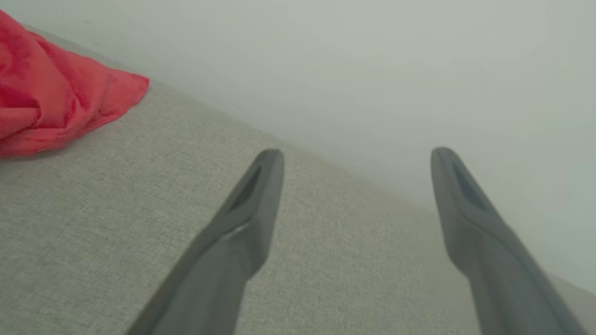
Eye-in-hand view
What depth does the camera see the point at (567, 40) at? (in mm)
521 mm
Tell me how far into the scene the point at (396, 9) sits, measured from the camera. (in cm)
54.8 cm
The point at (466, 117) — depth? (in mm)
618 mm
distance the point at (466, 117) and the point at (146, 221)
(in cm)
52.9 cm
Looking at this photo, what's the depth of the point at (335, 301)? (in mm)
310 mm
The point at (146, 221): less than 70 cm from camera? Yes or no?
yes
